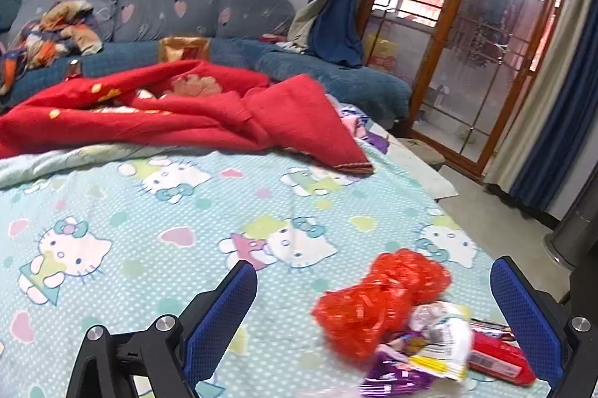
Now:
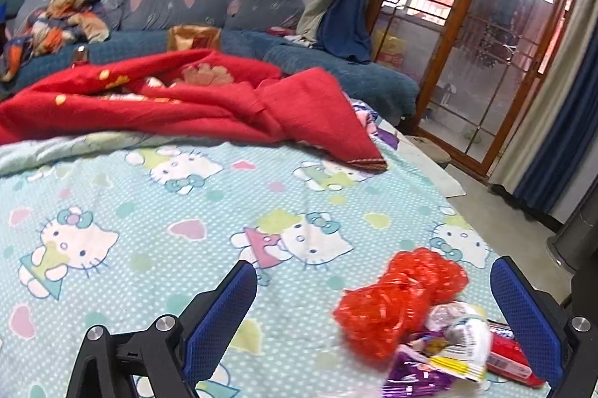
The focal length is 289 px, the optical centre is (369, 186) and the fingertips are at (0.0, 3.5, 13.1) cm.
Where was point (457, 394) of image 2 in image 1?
[440, 393]
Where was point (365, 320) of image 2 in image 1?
[341, 320]
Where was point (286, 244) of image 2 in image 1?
[271, 249]
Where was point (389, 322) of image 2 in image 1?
[368, 322]
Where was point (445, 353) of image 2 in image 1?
[425, 353]
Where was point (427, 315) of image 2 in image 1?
[409, 315]
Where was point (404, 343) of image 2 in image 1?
[384, 343]
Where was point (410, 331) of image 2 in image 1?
[391, 331]
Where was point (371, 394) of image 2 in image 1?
[350, 393]
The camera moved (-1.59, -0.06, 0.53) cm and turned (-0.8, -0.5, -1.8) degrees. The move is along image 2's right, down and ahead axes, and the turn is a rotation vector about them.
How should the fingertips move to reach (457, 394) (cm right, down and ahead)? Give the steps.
Match in image 1: (440, 393)
Lens distortion: too large to triangulate
Estimated depth ≈ 16.0 cm
Right of the camera ≈ 6.3 cm
Down from the camera ≈ 15.0 cm
Offset = (right, down, depth) - fingertips = (6.3, 15.0, 16.0) - (0.0, 3.5, 13.1) = (6.3, 11.5, 2.9) cm
Between the fingers? no
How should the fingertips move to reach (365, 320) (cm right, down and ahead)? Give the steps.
Match in image 1: (341, 320)
Lens distortion: too large to triangulate
Estimated depth ≈ 16.5 cm
Right of the camera ≈ -0.3 cm
Down from the camera ≈ 8.3 cm
Offset = (right, down, depth) - fingertips = (-0.3, 8.3, 16.5) - (0.0, 3.5, 13.1) = (-0.3, 4.8, 3.4) cm
Between the fingers? no
